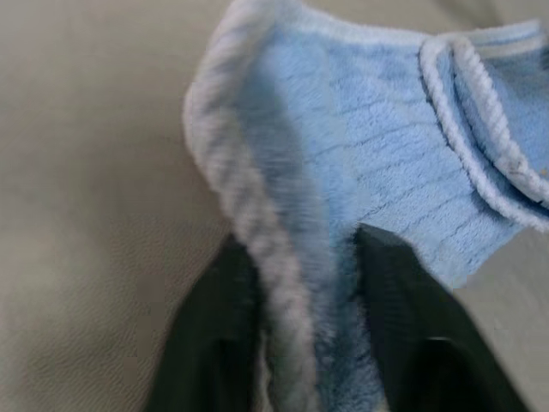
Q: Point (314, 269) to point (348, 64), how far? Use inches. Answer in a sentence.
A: A string stretched from point (314, 269) to point (348, 64) would measure 3.3 inches.
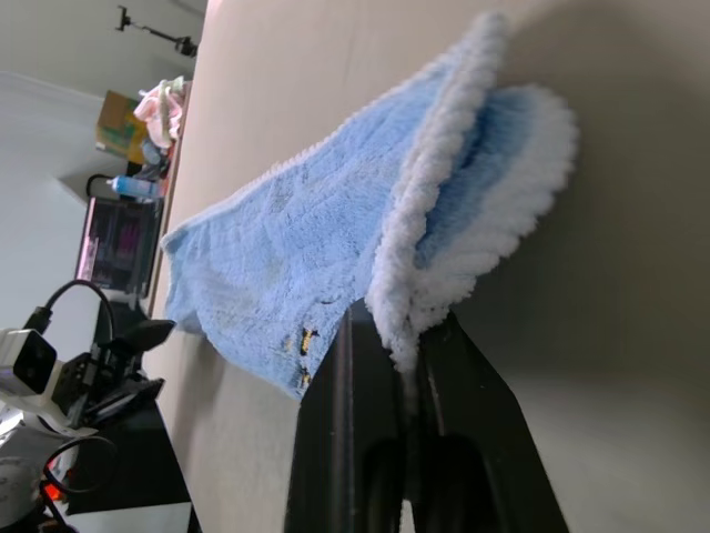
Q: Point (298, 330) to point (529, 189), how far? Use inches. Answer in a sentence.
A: A string stretched from point (298, 330) to point (529, 189) would measure 3.8 inches.
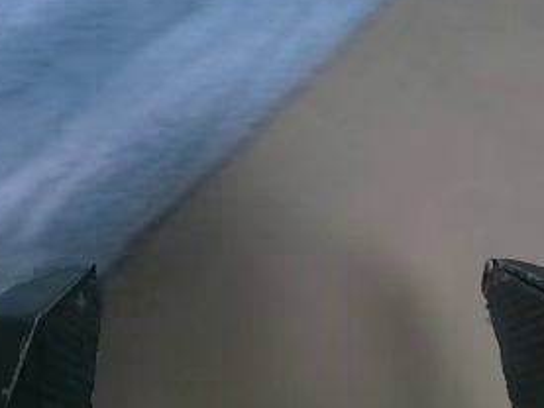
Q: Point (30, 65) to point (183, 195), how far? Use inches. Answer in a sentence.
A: A string stretched from point (30, 65) to point (183, 195) would measure 1.4 inches.
